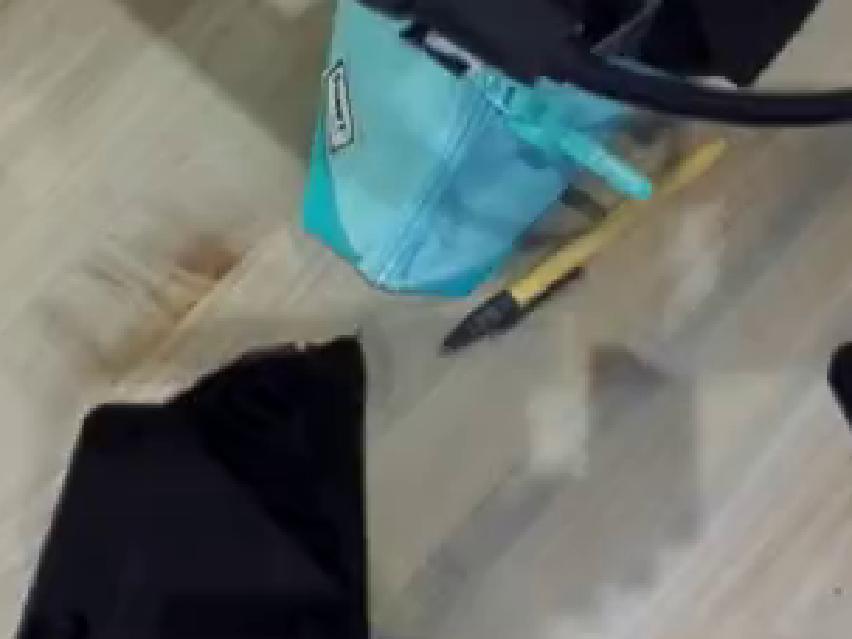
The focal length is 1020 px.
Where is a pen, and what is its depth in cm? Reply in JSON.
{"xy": [555, 274], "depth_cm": 41.7}
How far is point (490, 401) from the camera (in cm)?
41.8
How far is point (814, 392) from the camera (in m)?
0.426
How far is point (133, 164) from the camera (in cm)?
42.2
